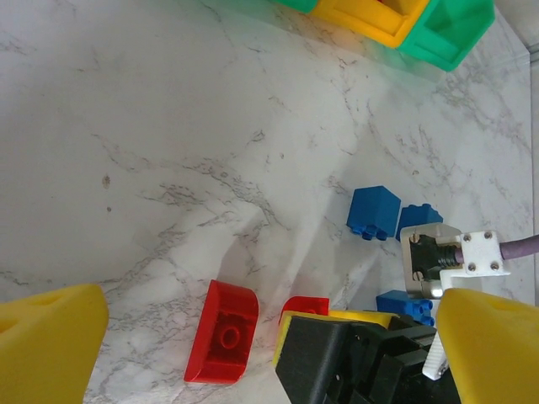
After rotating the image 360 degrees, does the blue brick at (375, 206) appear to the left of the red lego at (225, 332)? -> no
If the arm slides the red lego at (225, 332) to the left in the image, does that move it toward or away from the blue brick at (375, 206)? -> away from
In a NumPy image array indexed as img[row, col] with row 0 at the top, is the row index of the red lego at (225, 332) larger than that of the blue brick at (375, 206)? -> yes
